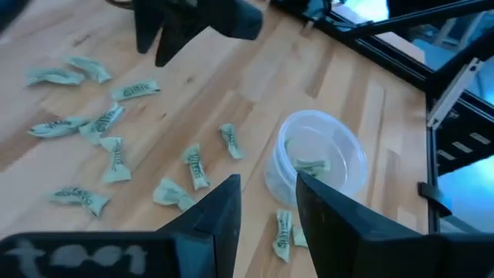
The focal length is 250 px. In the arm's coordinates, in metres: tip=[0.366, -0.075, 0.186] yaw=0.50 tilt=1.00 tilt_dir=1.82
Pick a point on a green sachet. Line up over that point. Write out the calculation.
Green sachet: at (227, 128)
Where the gripper would land: (193, 258)
Offset right in the image ≈ 0.023 m
Offset up in the image ≈ 0.163 m
Image right, in the arm's axes = (cos(yaw), sin(yaw)) = (cos(0.50), sin(0.50)) = (0.878, 0.479)
Image up, in the arm's axes = (-sin(yaw), cos(yaw)) = (-0.479, 0.878)
Move = offset right × image right + offset up × image up = 0.023 × (0.878, 0.479) + 0.163 × (-0.479, 0.878) = (-0.058, 0.154) m
Target = tip + move = (0.366, -0.075) + (-0.058, 0.154) = (0.308, 0.079) m
Length of the move = √((-0.058)² + 0.154²) = 0.165 m
Lined up already (within 0.02 m)? 0.165 ≥ 0.02, so no
